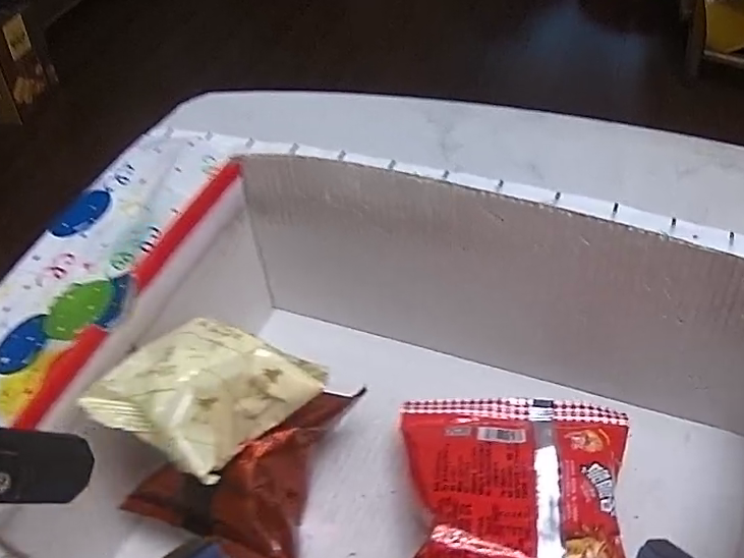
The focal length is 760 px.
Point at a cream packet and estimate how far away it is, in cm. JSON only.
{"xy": [203, 390], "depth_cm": 27.4}
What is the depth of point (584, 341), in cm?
35.2
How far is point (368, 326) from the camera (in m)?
0.406
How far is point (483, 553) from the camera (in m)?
0.271
